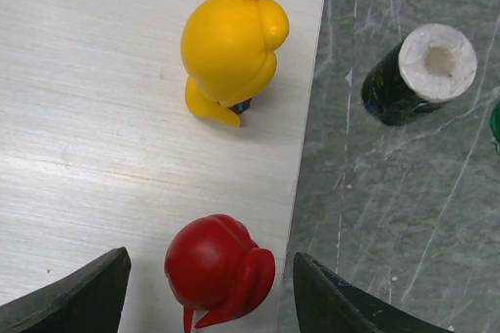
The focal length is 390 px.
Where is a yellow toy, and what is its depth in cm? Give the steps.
Position in the image: (232, 36)
Edge pixels: (183, 31), (277, 64)
Size in the image = sqrt((277 - 183)^2 + (64 - 31)^2) = 100 px
Real size ≈ 3.5 cm
Distance = focal length * real size / size in the image = 390 * 3.5 / 100 = 13.7 cm
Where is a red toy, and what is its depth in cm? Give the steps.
Position in the image: (221, 275)
Edge pixels: (200, 218), (237, 317)
Size in the image = sqrt((237 - 200)^2 + (317 - 218)^2) = 106 px
Real size ≈ 3.4 cm
Distance = focal length * real size / size in the image = 390 * 3.4 / 106 = 12.5 cm
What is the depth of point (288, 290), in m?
0.521
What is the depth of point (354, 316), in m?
0.082
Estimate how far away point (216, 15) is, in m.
0.128
